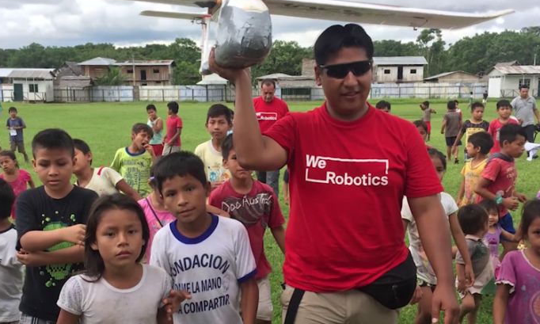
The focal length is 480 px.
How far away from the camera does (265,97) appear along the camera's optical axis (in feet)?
26.2

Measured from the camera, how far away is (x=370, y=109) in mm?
2252

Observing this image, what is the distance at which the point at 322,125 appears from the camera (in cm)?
221

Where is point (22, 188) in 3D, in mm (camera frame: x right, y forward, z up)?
(-3171, 6153, -345)

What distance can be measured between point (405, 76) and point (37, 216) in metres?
74.1

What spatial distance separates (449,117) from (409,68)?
6180 cm

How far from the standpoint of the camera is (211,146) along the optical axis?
5.28 m

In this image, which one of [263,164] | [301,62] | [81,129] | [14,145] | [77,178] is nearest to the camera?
[263,164]

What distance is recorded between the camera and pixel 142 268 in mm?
2459

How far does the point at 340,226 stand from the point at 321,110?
0.55m

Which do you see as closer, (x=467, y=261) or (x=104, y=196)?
(x=104, y=196)

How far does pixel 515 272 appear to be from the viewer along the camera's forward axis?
307 cm

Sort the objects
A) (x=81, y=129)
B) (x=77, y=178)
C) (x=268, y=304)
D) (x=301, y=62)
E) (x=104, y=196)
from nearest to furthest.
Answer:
(x=104, y=196), (x=268, y=304), (x=77, y=178), (x=81, y=129), (x=301, y=62)

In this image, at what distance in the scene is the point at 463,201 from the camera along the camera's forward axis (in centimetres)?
582

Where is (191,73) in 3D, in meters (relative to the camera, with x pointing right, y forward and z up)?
(-11.55, 70.73, 13.00)

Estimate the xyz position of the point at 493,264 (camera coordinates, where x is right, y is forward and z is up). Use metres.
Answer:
(2.04, 4.47, -0.93)

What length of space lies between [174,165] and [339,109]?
3.37 feet

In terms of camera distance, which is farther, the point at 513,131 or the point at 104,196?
the point at 513,131

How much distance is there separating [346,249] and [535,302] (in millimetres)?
1640

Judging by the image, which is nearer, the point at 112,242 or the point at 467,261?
the point at 112,242

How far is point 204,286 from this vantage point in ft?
8.75

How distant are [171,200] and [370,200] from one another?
1147mm

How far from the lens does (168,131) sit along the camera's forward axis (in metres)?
11.3
